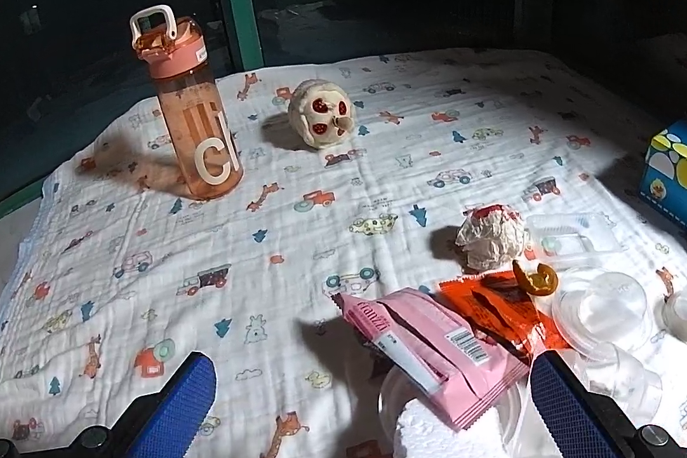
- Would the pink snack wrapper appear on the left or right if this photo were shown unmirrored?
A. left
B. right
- B.
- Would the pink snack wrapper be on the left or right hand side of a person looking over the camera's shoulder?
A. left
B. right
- B.
